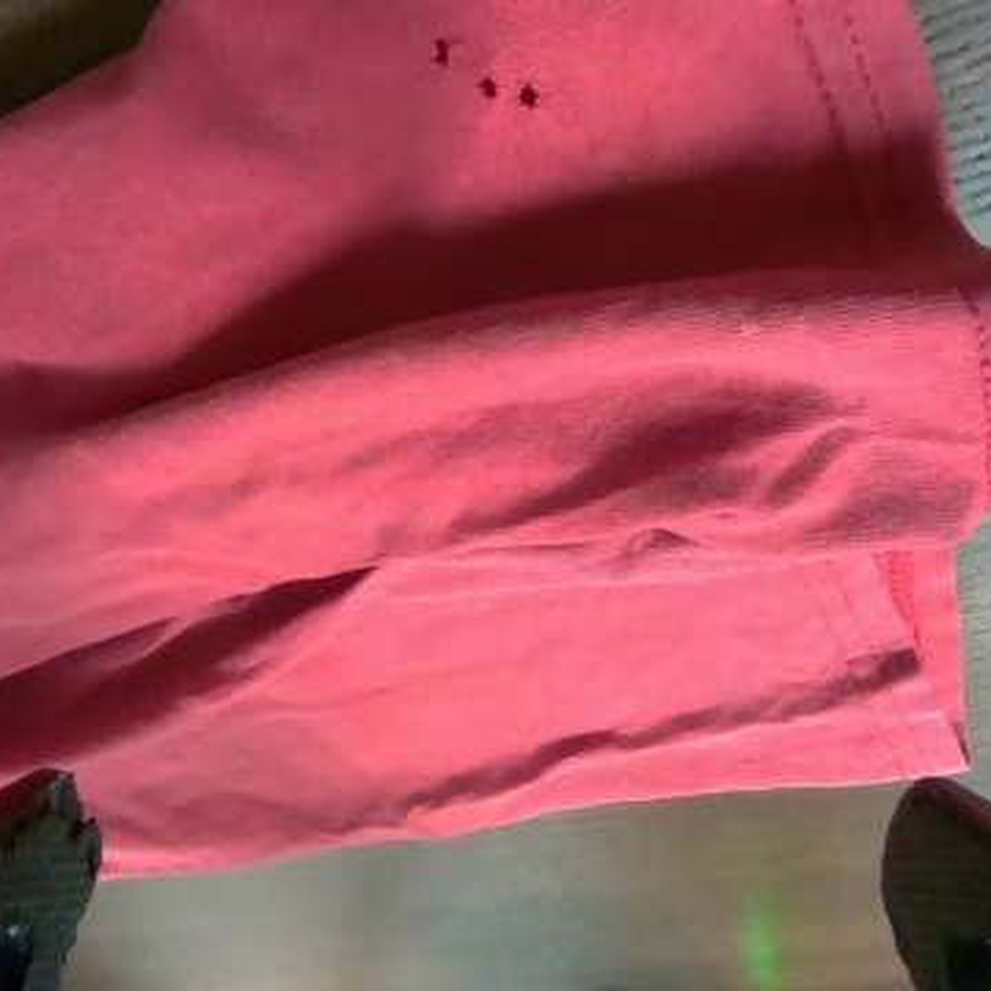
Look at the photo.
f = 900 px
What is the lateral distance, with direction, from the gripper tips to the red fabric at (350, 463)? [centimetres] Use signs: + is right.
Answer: -2.5
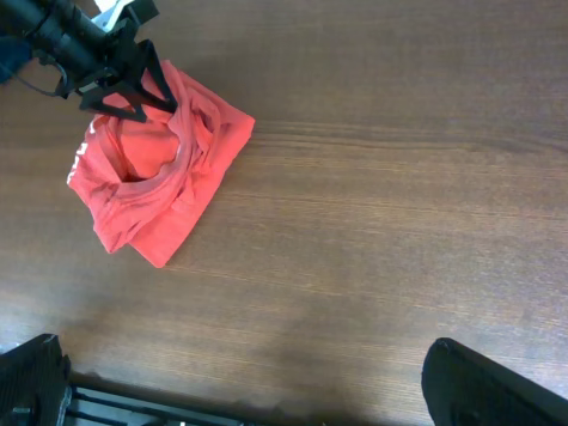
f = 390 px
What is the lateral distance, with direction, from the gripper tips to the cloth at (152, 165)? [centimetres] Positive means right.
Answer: -11.4
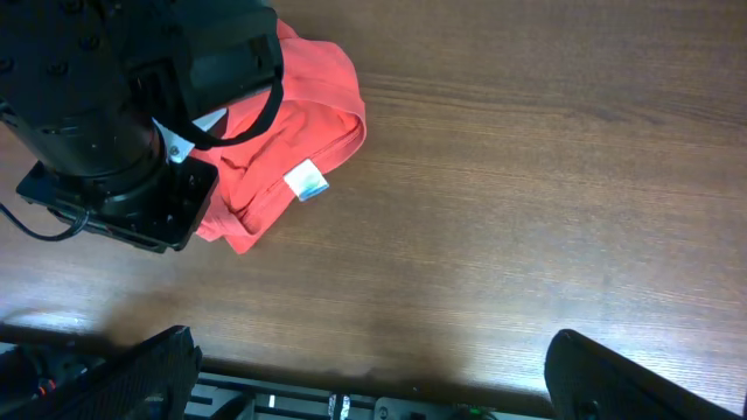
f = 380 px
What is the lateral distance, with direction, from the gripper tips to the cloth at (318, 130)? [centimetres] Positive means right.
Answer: -5.7
